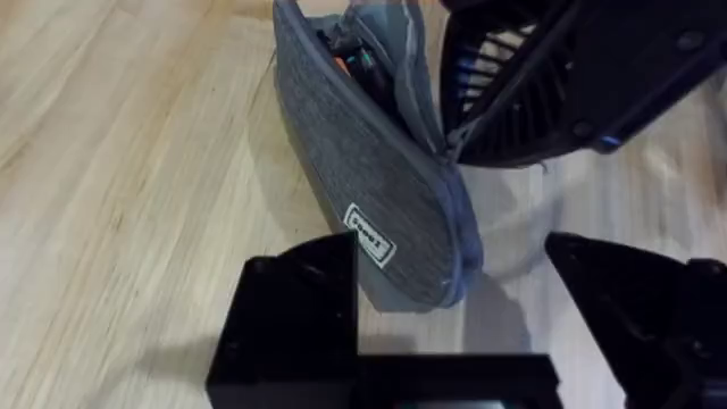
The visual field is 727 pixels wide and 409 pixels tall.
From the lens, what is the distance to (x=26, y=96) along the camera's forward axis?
303 millimetres

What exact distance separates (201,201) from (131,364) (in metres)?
0.11

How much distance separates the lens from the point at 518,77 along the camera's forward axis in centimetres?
15.5

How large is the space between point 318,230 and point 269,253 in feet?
0.12

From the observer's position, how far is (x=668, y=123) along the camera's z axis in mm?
377

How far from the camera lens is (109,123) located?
30.3 centimetres

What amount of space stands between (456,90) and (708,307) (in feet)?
0.44

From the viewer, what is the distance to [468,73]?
7.74 inches

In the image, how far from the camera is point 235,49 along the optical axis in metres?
0.34

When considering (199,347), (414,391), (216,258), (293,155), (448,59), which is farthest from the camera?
(293,155)

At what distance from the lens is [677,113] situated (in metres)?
0.38

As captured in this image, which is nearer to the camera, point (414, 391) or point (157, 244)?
point (414, 391)

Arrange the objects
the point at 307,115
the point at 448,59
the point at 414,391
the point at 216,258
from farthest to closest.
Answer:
the point at 216,258, the point at 307,115, the point at 448,59, the point at 414,391

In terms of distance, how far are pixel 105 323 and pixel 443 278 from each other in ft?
0.68

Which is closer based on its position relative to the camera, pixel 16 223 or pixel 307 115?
pixel 307 115

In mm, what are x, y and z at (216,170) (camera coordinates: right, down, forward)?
(-104, -27, 300)

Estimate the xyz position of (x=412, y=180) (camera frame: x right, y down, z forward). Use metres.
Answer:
(0.027, -0.015, 0.212)

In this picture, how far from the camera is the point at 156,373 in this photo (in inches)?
9.71

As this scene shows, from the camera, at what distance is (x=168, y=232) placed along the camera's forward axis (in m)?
0.28

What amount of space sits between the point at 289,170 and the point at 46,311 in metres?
0.17

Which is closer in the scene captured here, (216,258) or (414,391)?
(414,391)

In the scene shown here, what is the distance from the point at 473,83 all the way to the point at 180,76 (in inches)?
9.40

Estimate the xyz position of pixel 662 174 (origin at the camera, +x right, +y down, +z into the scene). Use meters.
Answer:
(0.259, -0.029, 0.354)
